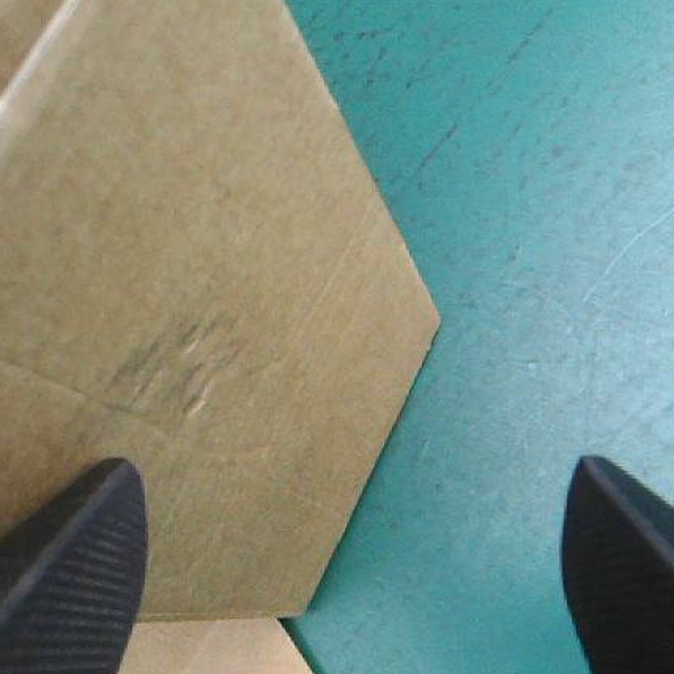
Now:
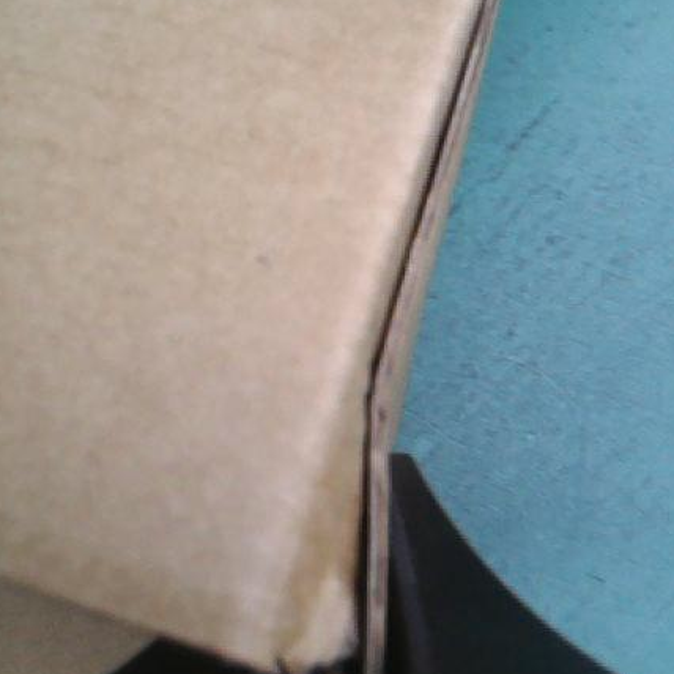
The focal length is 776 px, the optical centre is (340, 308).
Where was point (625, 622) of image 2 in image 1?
hidden
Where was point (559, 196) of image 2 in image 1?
[572, 100]
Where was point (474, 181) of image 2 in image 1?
[476, 98]
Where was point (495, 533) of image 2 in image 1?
[491, 469]
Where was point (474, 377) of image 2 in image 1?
[472, 306]
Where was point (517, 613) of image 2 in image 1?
on the gripper
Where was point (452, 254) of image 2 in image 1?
[451, 179]
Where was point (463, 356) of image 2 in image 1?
[461, 286]
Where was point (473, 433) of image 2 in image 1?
[469, 366]
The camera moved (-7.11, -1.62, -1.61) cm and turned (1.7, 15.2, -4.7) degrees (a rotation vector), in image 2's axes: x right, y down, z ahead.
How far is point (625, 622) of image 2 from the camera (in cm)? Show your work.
Match in image 1: hidden, so can't triangulate
Depth by eye: about 24.2 cm
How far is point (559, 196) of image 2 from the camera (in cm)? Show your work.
Match in image 1: (572, 100)
Lens distortion: small
Without the rotation = (572, 100) rotated by (-1.7, -15.2, 4.7) degrees = (373, 144)
Disparity in x = 373 - 559 = -186 px
Pixels from centre = 373 - 340 = 33 px
Depth = (focal length * move right - pixels from centre * move ahead) / disparity = (776 * (-7.11) - 33 * (-1.61)) / (-186) = (-5517.36 - (-53.13)) / (-186) = -5464.23 / (-186) = 29.4 cm
